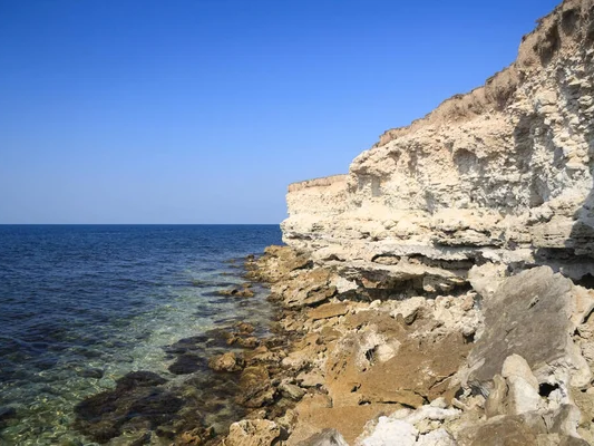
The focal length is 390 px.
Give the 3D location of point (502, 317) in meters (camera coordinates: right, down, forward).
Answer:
(4.44, 2.04, 8.58)

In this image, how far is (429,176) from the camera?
17.7 m

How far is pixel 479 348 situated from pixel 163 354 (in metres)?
12.6

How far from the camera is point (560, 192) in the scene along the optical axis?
34.7 feet

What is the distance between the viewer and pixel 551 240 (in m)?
9.04

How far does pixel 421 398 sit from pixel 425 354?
2084mm

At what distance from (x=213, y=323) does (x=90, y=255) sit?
40.2 metres

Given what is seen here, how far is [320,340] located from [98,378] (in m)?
8.49

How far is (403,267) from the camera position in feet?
53.6

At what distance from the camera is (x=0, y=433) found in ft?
33.9

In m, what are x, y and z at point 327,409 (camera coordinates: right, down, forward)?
(0.79, 4.95, 10.34)

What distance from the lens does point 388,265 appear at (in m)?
16.9

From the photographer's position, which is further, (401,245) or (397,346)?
(401,245)

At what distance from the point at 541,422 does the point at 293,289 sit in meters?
21.2

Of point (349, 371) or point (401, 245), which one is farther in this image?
point (401, 245)

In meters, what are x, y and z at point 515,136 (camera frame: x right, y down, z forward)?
(7.32, -2.90, 13.29)

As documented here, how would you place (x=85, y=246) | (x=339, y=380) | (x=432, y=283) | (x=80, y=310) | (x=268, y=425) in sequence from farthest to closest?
(x=85, y=246)
(x=80, y=310)
(x=432, y=283)
(x=339, y=380)
(x=268, y=425)

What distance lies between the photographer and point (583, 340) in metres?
6.77

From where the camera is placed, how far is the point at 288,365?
577 inches

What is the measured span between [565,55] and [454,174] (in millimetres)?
6766

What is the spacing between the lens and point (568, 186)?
10.1 metres

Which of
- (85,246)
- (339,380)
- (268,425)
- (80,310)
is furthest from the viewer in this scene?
(85,246)

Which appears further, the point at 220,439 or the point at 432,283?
the point at 432,283
